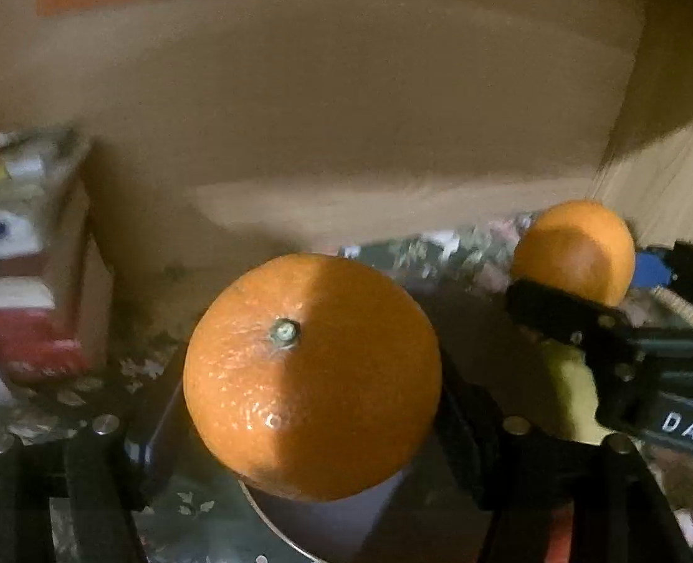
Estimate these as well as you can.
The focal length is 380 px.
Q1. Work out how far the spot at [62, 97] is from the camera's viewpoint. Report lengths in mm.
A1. Roughly 161 mm from the viewpoint.

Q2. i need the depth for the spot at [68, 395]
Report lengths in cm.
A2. About 16.2 cm.

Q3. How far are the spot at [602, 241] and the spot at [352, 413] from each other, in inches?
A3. Looks like 4.8 in.

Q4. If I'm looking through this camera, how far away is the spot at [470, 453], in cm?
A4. I'd say 7.5 cm.

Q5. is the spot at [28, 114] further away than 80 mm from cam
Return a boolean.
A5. True

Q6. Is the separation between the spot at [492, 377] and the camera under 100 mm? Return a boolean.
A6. False

